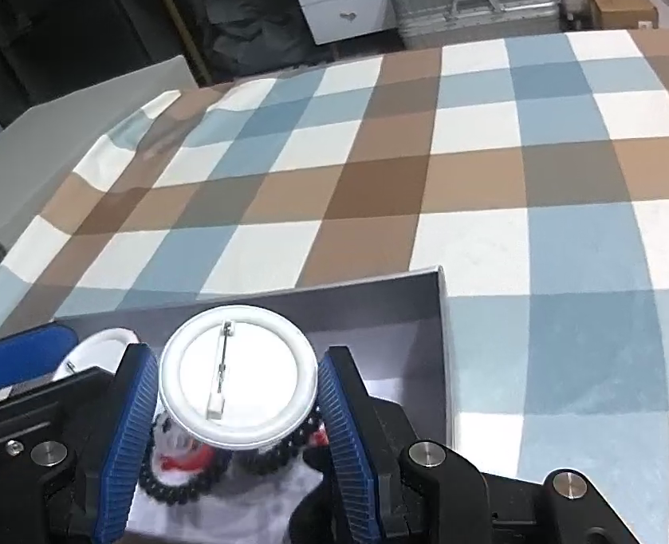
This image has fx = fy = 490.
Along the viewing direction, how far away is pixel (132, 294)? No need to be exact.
317 mm

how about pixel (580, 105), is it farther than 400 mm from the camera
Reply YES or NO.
NO

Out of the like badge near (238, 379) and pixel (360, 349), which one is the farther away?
pixel (360, 349)

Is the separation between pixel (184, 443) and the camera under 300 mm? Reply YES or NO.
YES

